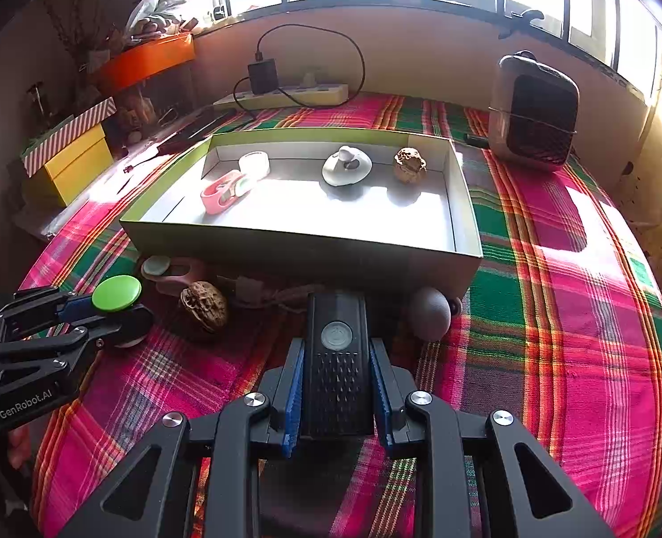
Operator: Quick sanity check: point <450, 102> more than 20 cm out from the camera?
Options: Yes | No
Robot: Yes
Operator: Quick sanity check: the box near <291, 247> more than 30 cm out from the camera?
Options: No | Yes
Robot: No
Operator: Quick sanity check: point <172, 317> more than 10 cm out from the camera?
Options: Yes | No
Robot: Yes
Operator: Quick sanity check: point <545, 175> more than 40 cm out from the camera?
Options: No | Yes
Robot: No
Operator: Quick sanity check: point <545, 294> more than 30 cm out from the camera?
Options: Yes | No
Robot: No
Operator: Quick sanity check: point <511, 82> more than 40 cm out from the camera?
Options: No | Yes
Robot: No
